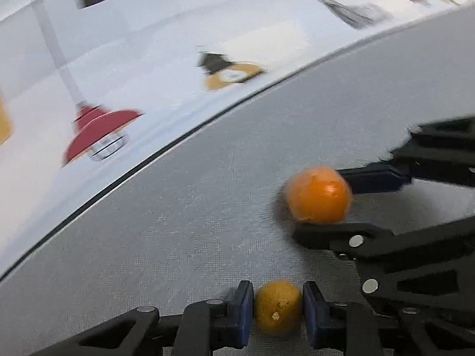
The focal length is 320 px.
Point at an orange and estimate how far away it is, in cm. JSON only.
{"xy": [318, 195], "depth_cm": 16.4}
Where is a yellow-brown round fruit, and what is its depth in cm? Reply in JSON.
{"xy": [278, 304], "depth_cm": 13.7}
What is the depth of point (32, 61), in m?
0.192
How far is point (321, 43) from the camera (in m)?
0.324
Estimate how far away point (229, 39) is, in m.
0.304
